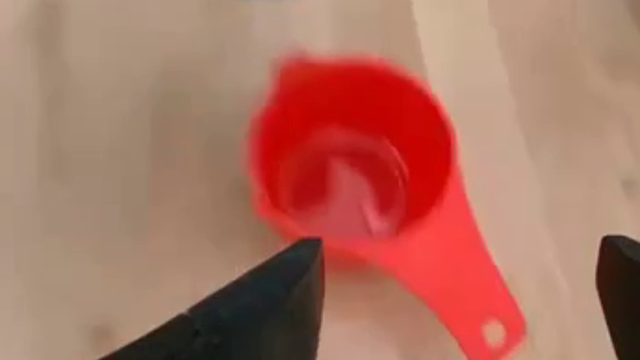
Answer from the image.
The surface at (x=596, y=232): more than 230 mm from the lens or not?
yes
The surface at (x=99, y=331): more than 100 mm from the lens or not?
yes
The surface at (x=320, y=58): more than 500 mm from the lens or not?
no
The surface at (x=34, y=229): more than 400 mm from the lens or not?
no
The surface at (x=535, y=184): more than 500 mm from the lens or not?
no
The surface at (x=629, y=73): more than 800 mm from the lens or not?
no
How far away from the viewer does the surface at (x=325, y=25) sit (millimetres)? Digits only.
329
